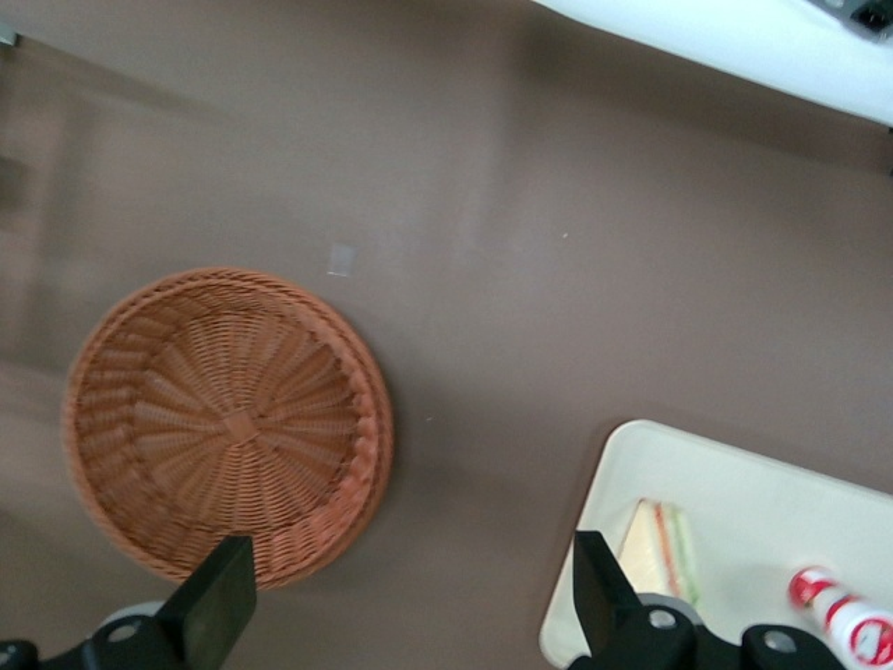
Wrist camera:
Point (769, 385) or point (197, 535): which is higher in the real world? point (197, 535)
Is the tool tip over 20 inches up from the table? no
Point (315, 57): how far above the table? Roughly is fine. 0 inches
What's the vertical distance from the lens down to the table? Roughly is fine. 21 inches
